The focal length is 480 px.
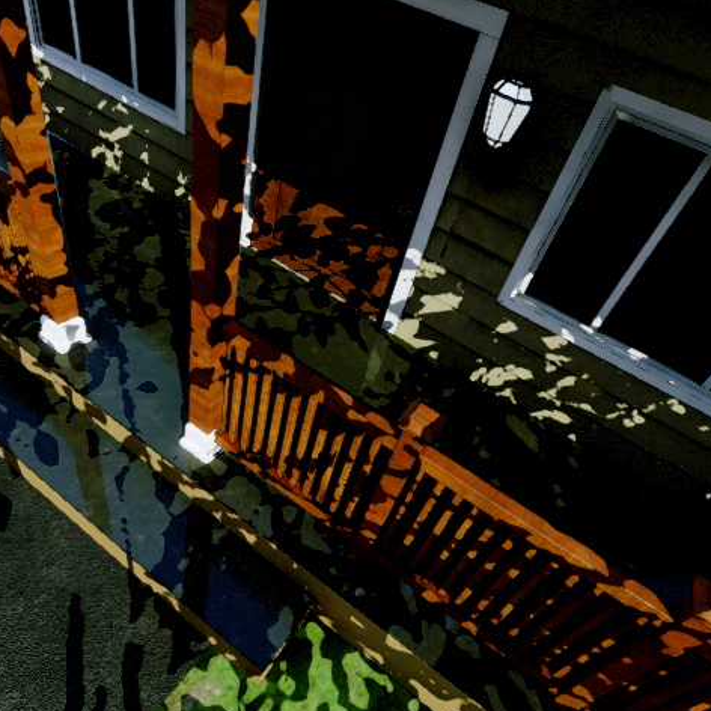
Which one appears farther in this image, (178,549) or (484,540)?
(178,549)

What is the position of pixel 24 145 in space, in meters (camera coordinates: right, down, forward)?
(-1.51, -0.96, 2.29)

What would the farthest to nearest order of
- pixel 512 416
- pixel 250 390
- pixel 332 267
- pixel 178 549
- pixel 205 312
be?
pixel 332 267, pixel 512 416, pixel 178 549, pixel 250 390, pixel 205 312

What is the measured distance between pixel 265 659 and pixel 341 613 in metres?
0.40

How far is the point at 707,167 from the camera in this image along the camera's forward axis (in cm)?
238

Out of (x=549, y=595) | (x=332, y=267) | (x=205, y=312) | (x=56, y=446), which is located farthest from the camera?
(x=332, y=267)

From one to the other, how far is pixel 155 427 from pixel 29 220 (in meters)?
1.24

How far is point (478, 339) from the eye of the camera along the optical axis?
11.6 ft

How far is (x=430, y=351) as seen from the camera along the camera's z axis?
3.83 metres

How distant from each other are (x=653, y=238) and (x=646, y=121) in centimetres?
62

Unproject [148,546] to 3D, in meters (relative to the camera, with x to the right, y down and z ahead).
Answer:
(-1.04, 0.96, 2.49)

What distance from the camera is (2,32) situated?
2010 mm

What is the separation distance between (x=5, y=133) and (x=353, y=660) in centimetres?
303

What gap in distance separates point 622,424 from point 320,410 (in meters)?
2.07

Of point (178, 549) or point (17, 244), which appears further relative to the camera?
point (17, 244)

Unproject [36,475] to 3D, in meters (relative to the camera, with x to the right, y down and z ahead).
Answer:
(-1.69, 0.64, 2.66)

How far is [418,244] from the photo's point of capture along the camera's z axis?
3440 millimetres

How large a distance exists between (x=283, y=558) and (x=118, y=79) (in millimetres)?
4367

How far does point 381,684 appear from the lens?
241cm

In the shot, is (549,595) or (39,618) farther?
(39,618)

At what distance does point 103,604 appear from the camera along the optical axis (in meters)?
2.44

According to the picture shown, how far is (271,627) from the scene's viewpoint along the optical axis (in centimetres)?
233

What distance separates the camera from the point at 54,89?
4893 mm
